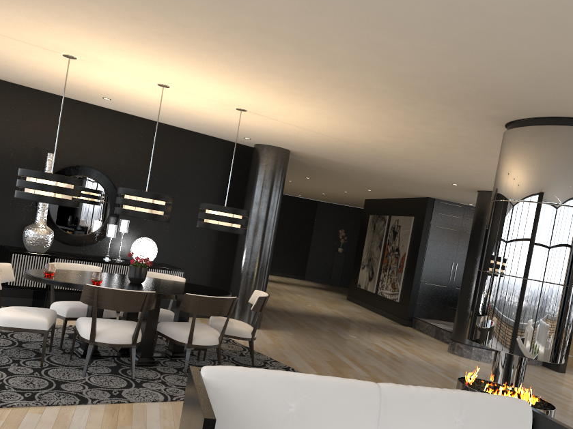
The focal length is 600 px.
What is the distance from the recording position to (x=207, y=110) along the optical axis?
7.04m

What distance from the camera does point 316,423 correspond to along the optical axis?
304cm

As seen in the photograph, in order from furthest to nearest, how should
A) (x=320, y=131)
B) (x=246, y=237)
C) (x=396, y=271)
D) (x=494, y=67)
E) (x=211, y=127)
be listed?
(x=396, y=271) → (x=246, y=237) → (x=211, y=127) → (x=320, y=131) → (x=494, y=67)

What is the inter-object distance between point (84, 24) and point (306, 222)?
16141 millimetres

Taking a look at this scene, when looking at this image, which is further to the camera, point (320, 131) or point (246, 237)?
point (246, 237)

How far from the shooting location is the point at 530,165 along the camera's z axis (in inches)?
183

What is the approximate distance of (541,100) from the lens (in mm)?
4231

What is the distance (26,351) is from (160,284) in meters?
1.40

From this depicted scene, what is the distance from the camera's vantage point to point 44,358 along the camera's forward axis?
17.0ft

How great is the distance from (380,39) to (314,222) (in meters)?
16.9

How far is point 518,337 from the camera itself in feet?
14.8

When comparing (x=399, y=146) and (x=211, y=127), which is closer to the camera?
(x=399, y=146)

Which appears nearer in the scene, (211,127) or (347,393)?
(347,393)

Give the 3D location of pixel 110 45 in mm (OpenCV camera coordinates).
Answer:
(-1376, -1324, 4899)

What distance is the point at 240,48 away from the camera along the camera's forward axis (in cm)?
432

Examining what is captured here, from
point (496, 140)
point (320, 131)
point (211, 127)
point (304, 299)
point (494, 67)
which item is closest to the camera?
point (494, 67)

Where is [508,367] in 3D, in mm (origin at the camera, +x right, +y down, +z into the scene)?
(1779, 1229, 4703)

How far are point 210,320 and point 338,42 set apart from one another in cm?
373

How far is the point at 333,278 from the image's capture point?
20.0 meters

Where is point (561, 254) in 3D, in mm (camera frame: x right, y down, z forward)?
(2054, 300, 4441)

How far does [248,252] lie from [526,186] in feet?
16.3

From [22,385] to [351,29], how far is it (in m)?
3.55

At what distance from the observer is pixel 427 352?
9437 millimetres
